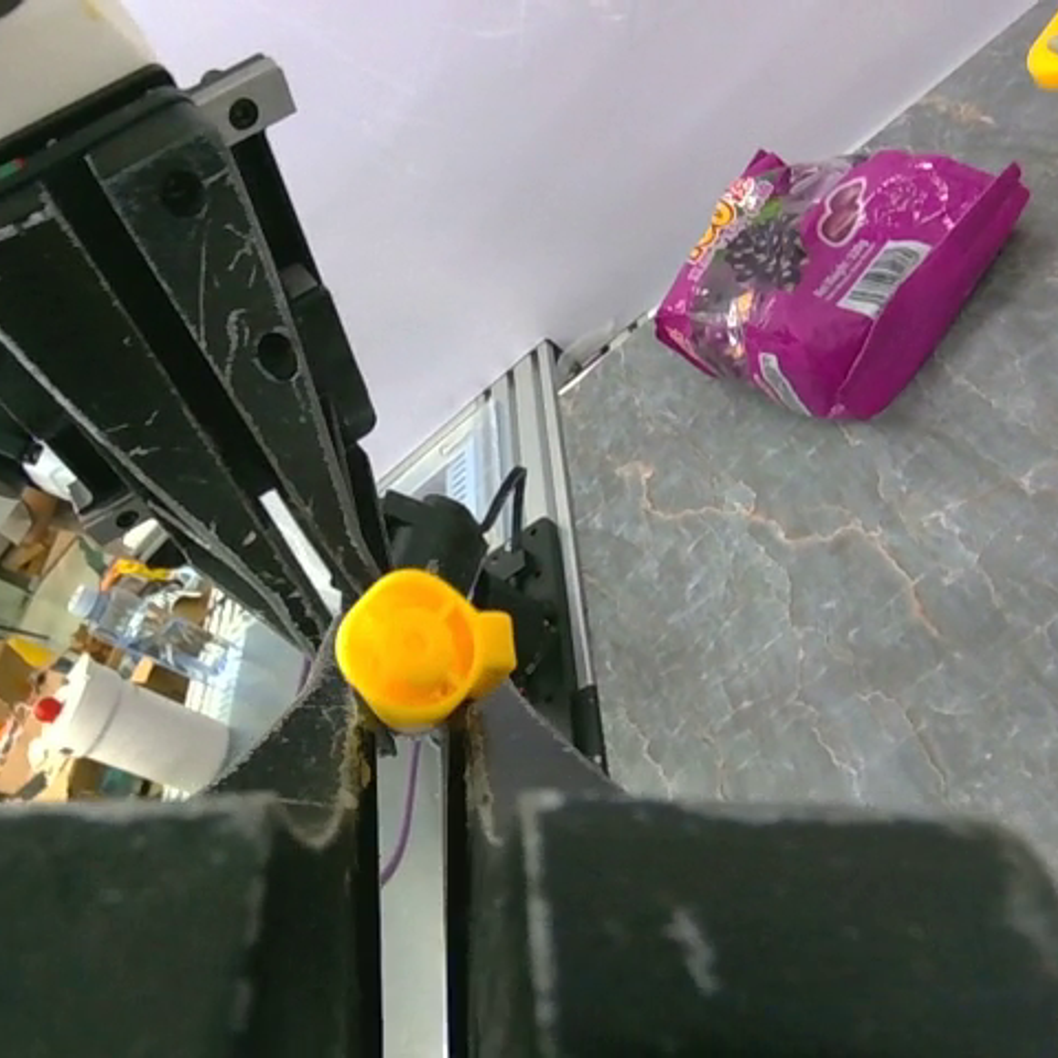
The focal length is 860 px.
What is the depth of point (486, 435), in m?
0.766
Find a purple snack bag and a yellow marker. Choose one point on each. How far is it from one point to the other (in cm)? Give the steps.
Purple snack bag: pixel (829, 274), depth ≈ 43.9 cm
Yellow marker: pixel (417, 651), depth ≈ 9.2 cm
Gap in the image plane ≈ 25.4 cm
Depth gap = 43.9 - 9.2 = 34.7 cm
Total distance = sqrt(gap in the image plane^2 + depth gap^2) = sqrt(25.4^2 + 34.7^2) = 43.0 cm
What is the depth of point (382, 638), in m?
0.093
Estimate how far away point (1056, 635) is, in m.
0.331
